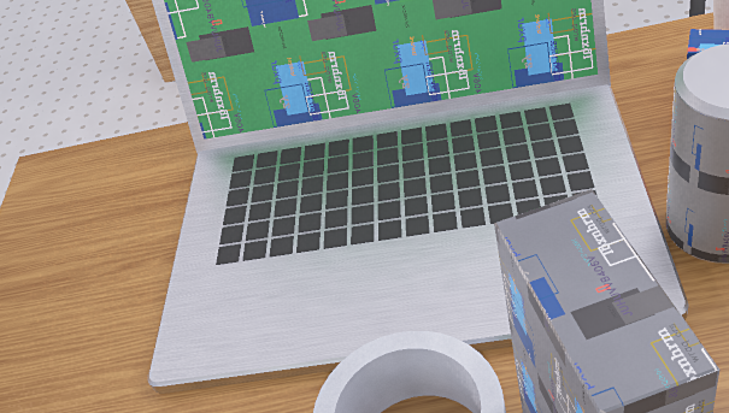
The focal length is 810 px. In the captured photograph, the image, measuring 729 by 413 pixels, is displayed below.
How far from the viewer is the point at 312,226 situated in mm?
571

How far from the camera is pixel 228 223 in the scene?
59.2 cm

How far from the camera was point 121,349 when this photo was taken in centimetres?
54.7

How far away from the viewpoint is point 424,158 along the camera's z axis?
0.597 m

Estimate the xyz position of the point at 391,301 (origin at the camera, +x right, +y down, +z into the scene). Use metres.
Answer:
(0.017, 0.060, 0.510)

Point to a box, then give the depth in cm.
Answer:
(601, 355), 26.3 cm

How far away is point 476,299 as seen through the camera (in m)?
0.496

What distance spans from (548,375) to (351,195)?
0.297 meters

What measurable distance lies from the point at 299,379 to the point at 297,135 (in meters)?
0.221

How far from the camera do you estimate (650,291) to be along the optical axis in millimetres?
276

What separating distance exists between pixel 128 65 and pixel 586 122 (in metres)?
1.656

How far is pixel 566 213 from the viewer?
12.19 inches

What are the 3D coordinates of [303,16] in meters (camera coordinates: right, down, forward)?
(-0.046, -0.143, 0.610)

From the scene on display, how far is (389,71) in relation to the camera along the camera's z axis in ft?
2.039
